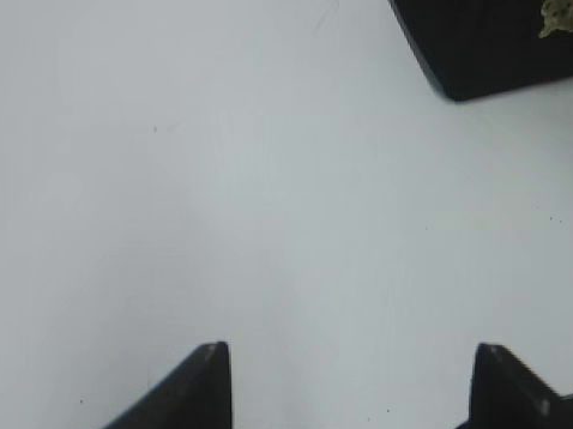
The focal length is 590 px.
Before approaching the black bag @ <484, 34>, the arm must first move 3.9 inches to the right and 2.0 inches up.
Projected onto the approach axis, the distance from the fingertips to the black bag @ <484, 34> comes to 13.5 inches.
